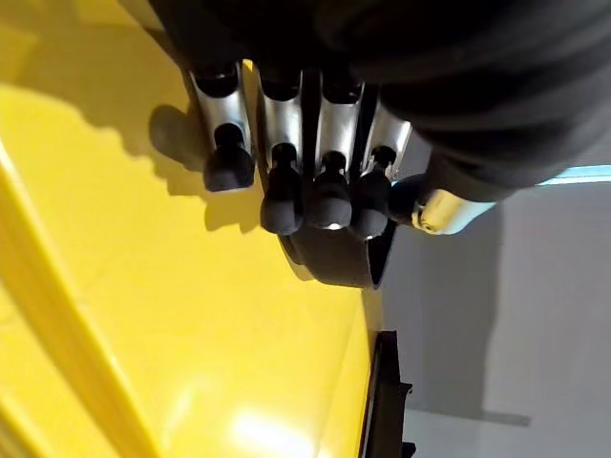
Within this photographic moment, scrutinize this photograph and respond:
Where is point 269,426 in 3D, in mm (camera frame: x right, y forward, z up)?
(-24, 172, -104)

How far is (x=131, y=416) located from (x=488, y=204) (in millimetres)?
125

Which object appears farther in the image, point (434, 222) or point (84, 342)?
point (434, 222)

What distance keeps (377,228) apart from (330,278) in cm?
7.9

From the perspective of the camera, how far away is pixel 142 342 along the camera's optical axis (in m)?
0.09

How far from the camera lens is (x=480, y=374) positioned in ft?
2.89

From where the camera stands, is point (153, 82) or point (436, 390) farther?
point (436, 390)

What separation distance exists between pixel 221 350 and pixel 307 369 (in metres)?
0.11

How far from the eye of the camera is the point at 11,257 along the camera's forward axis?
0.06m

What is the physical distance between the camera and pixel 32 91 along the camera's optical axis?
0.06 meters

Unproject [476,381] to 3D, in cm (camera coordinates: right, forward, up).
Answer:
(49.3, 89.2, -40.3)

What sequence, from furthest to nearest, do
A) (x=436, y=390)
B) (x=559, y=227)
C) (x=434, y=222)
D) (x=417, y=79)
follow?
1. (x=436, y=390)
2. (x=559, y=227)
3. (x=434, y=222)
4. (x=417, y=79)

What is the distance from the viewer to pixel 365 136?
0.12 metres

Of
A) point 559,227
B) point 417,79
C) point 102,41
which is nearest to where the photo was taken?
point 417,79

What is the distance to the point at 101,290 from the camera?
80mm

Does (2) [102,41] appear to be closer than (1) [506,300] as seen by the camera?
Yes

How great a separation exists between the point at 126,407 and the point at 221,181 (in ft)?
0.24

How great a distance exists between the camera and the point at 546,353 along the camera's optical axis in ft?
2.59

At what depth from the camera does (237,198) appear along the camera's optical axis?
133 millimetres

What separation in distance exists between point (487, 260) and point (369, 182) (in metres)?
0.76

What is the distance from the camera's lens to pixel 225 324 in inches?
5.16

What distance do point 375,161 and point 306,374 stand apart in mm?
168

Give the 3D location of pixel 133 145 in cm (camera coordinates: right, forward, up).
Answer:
(-5.1, 8.6, 2.9)
